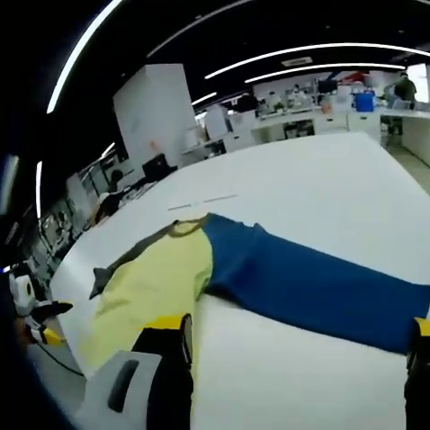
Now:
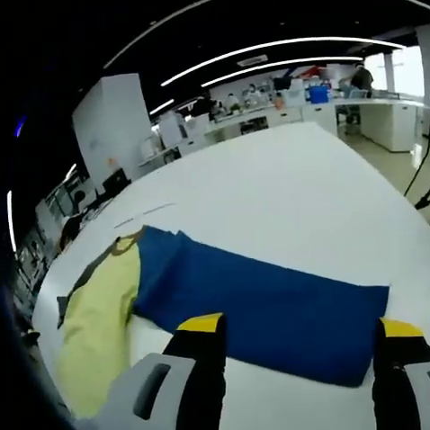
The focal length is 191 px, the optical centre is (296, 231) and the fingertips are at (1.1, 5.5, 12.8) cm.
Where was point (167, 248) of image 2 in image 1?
[242, 238]
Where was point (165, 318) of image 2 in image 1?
[246, 299]
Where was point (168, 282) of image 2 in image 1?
[248, 268]
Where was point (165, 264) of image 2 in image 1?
[242, 251]
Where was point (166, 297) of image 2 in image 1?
[246, 281]
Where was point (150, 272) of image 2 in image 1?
[225, 257]
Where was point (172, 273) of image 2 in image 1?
[251, 261]
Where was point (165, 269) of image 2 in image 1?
[244, 256]
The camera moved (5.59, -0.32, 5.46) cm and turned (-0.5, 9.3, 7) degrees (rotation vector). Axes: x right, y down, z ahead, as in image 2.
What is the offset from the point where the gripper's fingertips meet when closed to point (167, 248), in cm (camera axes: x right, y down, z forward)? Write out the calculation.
In image 1: (242, 238)
Lens distortion: too large to triangulate
Depth ≈ 24.8 cm
Right of the camera ≈ -20.1 cm
Down from the camera ≈ 2.7 cm
From the fingertips = (right, down, depth) - fingertips = (-20.1, 2.7, 24.8) - (1.1, 5.5, 12.8) = (-21.2, -2.8, 12.0) cm
Is that point where the fingertips would close? no
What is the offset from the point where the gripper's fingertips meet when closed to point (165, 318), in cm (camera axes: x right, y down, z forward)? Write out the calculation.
In image 1: (246, 299)
Lens distortion: too large to triangulate
Depth ≈ 15.7 cm
Right of the camera ≈ -14.3 cm
Down from the camera ≈ 9.4 cm
From the fingertips = (right, down, depth) - fingertips = (-14.3, 9.4, 15.7) - (1.1, 5.5, 12.8) = (-15.4, 3.9, 2.9) cm
Is that point where the fingertips would close? no
